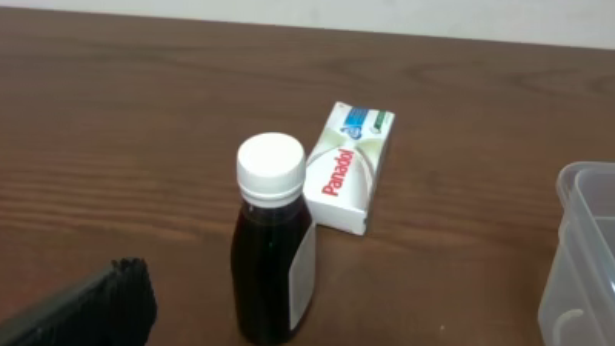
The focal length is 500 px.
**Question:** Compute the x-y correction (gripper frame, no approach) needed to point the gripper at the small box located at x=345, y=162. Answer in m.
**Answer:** Left 0.022 metres and down 0.118 metres

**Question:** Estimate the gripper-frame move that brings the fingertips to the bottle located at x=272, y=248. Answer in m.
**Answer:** Left 0.046 metres, down 0.085 metres and forward 0.102 metres

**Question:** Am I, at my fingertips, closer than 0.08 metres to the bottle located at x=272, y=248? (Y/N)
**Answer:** N

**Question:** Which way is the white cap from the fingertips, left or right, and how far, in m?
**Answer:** Left 0.047 metres

